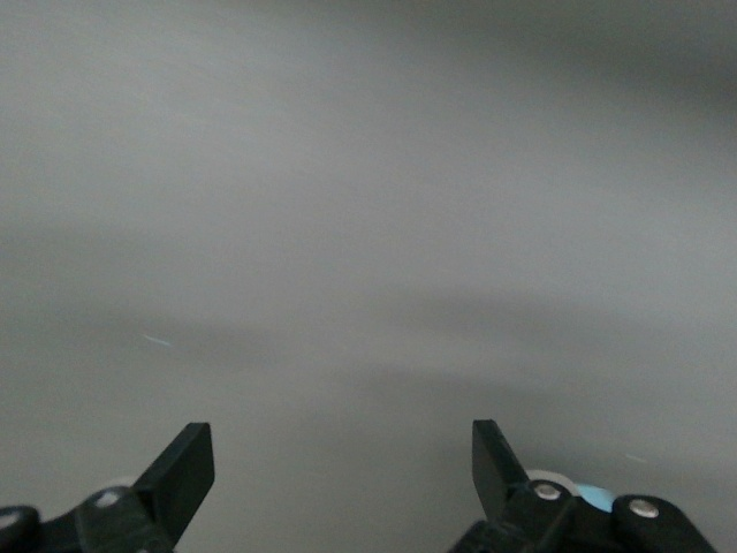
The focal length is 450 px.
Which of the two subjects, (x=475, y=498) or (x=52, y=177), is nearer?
(x=52, y=177)

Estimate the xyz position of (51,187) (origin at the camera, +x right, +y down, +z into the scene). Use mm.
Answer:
(-249, -73, 343)

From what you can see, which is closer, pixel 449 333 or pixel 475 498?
pixel 449 333

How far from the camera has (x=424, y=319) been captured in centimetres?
36.6

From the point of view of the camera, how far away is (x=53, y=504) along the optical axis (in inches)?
15.49

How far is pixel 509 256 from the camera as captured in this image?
14.05 inches

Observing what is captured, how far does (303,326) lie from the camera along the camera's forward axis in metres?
0.366

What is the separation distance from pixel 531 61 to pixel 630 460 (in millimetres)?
346

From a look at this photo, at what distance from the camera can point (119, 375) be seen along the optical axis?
14.66 inches

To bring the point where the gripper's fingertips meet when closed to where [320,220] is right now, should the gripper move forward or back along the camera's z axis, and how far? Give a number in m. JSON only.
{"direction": "forward", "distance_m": 0.186}

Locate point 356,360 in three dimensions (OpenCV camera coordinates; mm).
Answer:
(-13, 65, 372)

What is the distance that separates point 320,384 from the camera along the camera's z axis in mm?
376

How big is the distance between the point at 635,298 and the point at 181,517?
364 millimetres

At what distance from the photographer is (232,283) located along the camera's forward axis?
1.177ft

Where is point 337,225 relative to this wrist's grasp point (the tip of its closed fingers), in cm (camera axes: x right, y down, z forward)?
(-1.6, -10.6, 18.7)

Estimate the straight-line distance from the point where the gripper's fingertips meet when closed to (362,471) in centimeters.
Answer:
25.0

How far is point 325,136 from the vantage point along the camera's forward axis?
338mm

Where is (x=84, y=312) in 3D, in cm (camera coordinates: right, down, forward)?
(-23.5, 2.6, 36.2)

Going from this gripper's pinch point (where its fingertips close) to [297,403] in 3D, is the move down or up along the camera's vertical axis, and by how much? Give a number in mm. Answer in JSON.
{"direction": "down", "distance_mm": 42}

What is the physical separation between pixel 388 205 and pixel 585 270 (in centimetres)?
16.8

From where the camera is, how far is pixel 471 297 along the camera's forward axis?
363 millimetres

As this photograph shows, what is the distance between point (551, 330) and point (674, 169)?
15.6 cm

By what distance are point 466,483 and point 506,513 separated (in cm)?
32.6

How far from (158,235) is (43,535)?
11.20 inches
